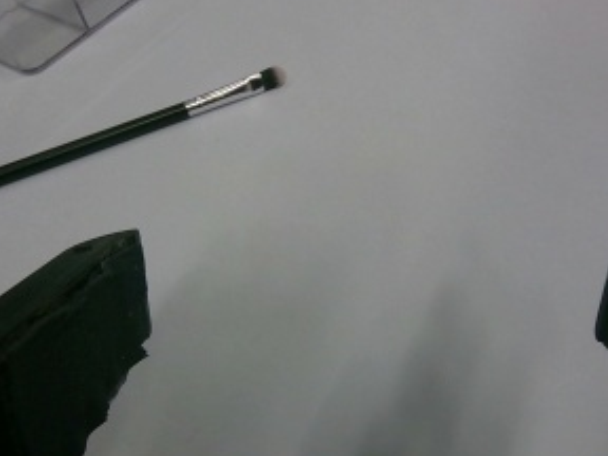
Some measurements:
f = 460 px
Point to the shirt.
The camera can't see the shirt from here.
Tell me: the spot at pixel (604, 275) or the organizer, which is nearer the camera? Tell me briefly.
The spot at pixel (604, 275) is closest.
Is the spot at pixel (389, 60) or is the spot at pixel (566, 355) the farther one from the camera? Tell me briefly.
The spot at pixel (389, 60) sits farther back.
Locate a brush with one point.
(119, 131)
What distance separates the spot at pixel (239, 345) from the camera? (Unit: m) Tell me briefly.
Roughly 0.166 meters.
